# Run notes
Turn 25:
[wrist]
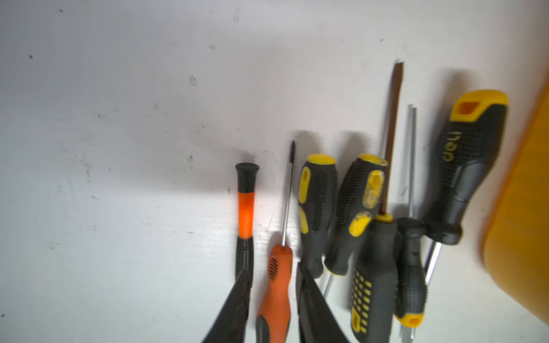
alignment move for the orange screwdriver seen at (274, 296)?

Right 0.001 metres, down 0.050 metres

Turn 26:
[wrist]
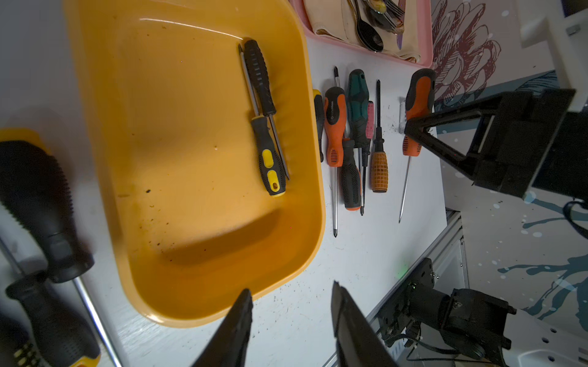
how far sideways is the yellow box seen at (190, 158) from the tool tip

Left 0.096 metres

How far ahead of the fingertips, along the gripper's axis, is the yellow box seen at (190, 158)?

0.120 metres

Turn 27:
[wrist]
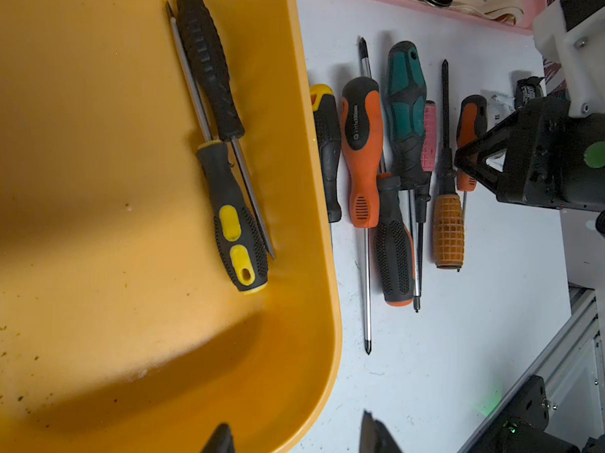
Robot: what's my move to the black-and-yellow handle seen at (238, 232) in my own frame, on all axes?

Left 0.033 metres, up 0.010 metres, forward 0.108 metres

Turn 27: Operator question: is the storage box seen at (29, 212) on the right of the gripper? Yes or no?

No

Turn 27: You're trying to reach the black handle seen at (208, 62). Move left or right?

Left

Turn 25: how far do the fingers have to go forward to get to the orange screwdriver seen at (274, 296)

0.021 metres

